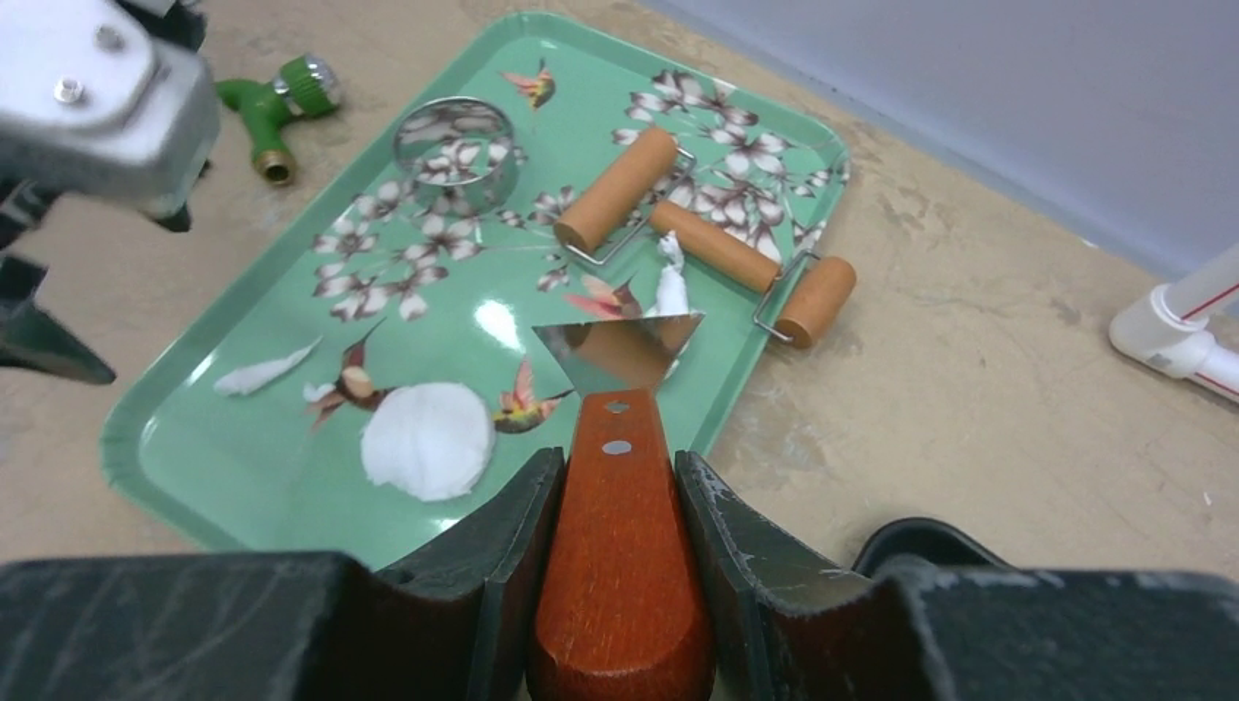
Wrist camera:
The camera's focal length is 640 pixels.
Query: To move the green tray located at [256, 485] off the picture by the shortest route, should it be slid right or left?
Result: left
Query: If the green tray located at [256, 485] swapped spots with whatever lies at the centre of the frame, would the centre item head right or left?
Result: left
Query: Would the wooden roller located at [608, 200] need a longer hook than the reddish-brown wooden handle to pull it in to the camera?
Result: yes
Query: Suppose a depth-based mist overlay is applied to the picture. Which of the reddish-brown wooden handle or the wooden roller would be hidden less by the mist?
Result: the reddish-brown wooden handle
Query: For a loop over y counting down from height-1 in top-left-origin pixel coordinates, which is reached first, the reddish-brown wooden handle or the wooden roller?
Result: the reddish-brown wooden handle
